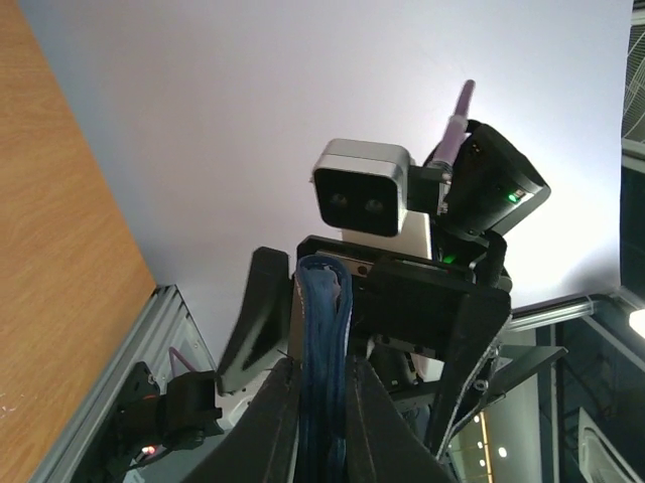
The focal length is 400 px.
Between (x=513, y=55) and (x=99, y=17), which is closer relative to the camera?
(x=99, y=17)

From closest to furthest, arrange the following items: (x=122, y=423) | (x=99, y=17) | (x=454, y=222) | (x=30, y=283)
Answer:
(x=454, y=222), (x=30, y=283), (x=122, y=423), (x=99, y=17)

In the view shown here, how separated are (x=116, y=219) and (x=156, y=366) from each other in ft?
0.84

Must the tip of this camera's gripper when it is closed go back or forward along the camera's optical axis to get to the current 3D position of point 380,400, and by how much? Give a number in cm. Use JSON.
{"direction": "back", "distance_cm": 2.6}

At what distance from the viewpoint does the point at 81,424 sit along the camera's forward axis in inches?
18.54

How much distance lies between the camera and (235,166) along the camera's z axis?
70.2 centimetres

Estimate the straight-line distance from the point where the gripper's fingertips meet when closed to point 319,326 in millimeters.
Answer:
14

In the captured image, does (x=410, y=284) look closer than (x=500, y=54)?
Yes

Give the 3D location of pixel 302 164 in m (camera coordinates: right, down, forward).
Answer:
(-0.029, -0.133, 0.707)

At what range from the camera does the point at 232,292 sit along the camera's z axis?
2.690 ft

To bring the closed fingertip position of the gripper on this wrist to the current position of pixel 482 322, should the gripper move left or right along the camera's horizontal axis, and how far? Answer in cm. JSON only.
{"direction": "right", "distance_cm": 7.2}

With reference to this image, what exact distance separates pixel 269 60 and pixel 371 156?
1.725 ft

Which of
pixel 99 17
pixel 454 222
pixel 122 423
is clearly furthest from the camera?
pixel 99 17

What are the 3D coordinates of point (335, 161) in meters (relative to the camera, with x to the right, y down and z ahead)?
(0.007, -0.035, 0.181)

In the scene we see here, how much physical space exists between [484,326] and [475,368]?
0.82 inches

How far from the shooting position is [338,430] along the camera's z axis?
82mm

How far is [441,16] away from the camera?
613 millimetres

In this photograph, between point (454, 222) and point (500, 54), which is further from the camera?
point (500, 54)

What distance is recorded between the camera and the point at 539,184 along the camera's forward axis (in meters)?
0.24

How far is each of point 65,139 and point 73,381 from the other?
345 millimetres

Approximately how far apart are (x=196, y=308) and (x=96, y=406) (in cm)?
33.6

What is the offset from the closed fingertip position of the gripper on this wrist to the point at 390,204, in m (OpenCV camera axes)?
(0.032, -0.049, 0.086)

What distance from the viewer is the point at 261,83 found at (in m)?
0.65

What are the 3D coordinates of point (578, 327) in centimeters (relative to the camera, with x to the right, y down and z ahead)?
(190.5, 65.4, 286.6)

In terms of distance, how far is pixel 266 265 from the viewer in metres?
0.21

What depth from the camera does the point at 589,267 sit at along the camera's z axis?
82.9 centimetres

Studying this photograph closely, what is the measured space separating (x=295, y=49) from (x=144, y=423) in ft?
1.92
